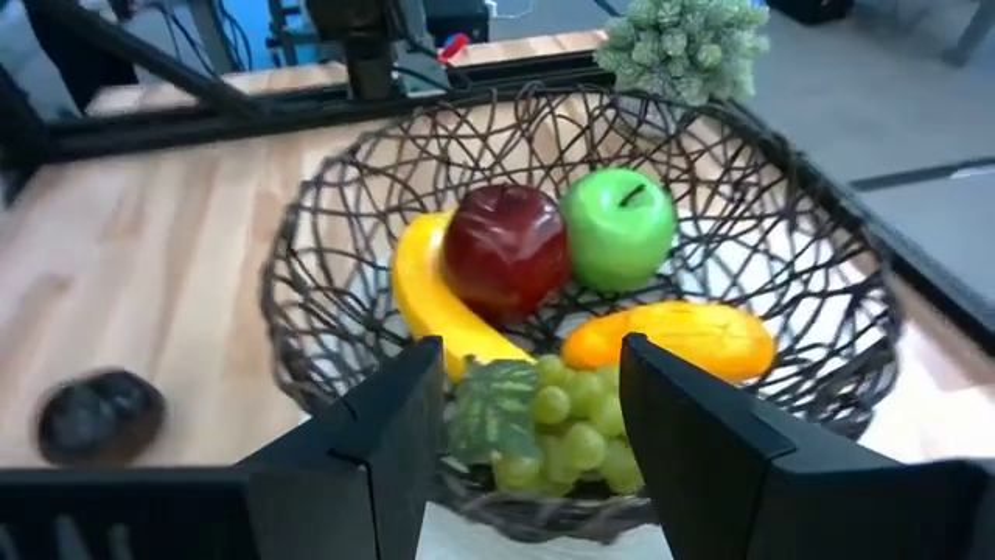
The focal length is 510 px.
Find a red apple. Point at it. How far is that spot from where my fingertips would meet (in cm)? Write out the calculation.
Where the fingertips would meet: pixel (543, 363), depth ~ 10.9 cm
Red apple: pixel (504, 246), depth ~ 27.7 cm
Forward = object depth - fingertip depth = 27.7 - 10.9 = 16.8 cm
Right of the fingertips ~ -0.5 cm
Down from the fingertips ~ -3.5 cm
Distance = sqrt(forward**2 + right**2 + down**2) = sqrt(16.8**2 + (-0.5)**2 + (-3.5)**2) = 17.2 cm
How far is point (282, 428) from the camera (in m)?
0.307
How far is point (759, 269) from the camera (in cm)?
36.4
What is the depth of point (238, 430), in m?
0.307
